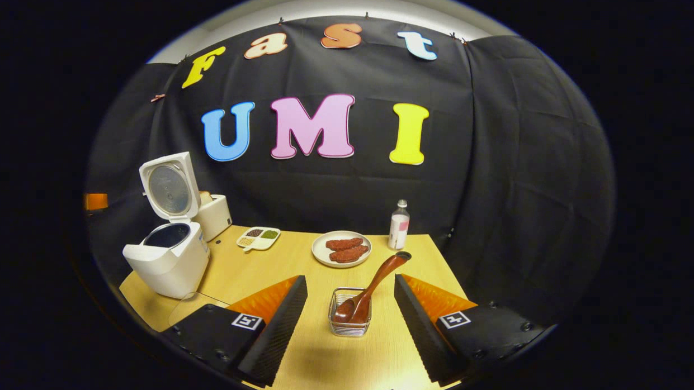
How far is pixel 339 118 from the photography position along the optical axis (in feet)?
2.23

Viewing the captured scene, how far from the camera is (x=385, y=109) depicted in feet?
2.19

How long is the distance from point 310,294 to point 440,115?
91.1 cm

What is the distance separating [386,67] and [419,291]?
0.90 metres

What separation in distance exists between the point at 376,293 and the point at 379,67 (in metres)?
0.96

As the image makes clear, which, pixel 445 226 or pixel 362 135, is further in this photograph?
pixel 445 226

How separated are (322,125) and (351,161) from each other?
0.21m

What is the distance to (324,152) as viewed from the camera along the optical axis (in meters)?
0.72

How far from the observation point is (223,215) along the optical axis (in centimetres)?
66.4

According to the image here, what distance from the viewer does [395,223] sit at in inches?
21.31

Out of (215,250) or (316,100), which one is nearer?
(215,250)

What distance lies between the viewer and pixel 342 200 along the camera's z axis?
0.78 metres

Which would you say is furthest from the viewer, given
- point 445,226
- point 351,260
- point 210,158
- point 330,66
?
point 445,226

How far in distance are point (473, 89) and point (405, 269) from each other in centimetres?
103.6

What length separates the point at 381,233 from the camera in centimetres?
82.9

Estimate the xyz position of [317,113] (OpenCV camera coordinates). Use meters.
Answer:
(-0.125, -0.388, 0.672)

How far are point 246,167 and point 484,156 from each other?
3.650ft

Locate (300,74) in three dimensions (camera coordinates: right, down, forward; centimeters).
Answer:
(-21.3, -61.7, 60.8)

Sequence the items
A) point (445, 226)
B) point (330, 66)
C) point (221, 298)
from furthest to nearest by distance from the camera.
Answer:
point (445, 226)
point (330, 66)
point (221, 298)

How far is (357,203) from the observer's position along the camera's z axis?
787 millimetres

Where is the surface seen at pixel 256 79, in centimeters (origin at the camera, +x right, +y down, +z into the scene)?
(-43.5, -63.2, 59.7)

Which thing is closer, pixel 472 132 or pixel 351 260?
pixel 351 260

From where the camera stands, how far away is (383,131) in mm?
694
